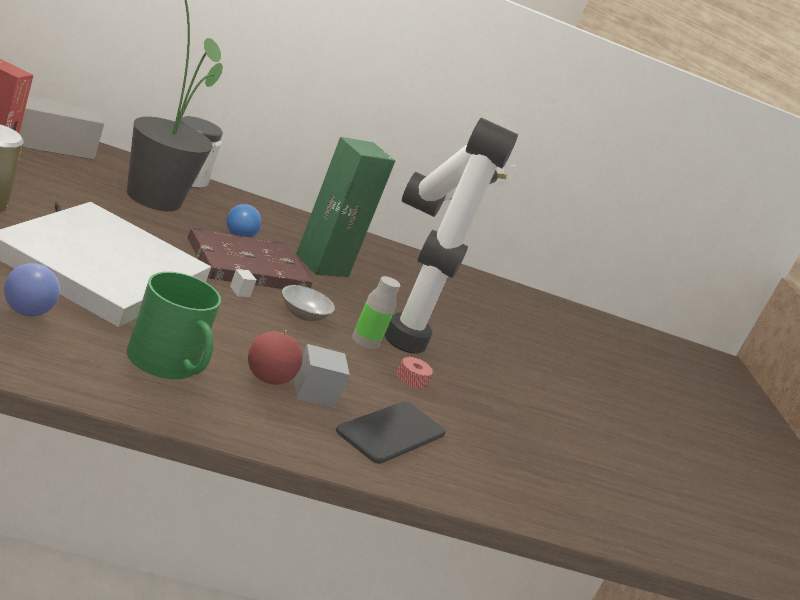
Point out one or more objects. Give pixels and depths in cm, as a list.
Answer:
- mug [174, 328]: 123.2 cm

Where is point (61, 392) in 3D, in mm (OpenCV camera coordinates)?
(-375, 103, 1158)

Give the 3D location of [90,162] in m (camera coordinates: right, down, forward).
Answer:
(-0.520, -0.231, 1.756)

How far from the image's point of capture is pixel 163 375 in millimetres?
1259

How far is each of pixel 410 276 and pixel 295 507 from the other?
69.1cm

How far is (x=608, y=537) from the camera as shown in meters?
1.325

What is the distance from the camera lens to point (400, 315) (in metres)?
1.596

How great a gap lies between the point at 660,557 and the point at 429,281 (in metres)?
0.502

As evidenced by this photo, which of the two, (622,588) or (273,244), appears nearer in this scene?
(273,244)

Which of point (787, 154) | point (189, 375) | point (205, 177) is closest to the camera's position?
point (189, 375)

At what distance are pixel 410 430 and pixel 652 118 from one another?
0.894 meters

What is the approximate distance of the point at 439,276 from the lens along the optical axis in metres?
1.535

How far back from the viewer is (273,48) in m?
1.835

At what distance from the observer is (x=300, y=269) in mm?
1644

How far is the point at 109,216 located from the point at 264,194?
461 millimetres

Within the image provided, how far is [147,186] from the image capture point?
166.4cm

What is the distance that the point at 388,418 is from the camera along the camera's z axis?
1.362 metres

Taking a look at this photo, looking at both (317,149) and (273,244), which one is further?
(317,149)
